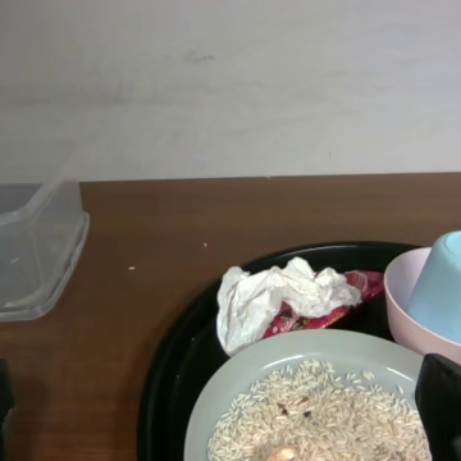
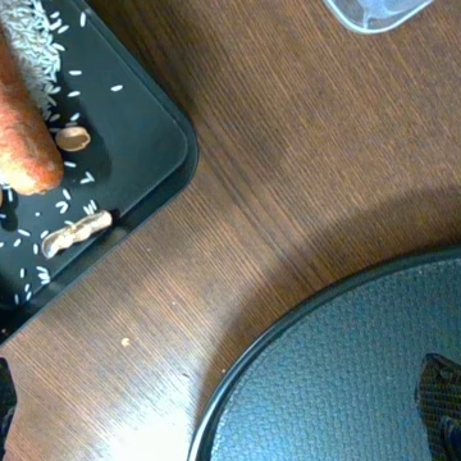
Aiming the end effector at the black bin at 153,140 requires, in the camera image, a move up.
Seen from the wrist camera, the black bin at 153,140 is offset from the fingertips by 37 millimetres to the left.
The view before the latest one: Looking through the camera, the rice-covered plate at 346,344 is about 307 millimetres away.
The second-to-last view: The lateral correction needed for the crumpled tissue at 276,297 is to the right.
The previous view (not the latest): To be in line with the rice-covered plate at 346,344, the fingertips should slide 94 millimetres to the right.
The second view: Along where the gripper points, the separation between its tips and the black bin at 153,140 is 166 millimetres.
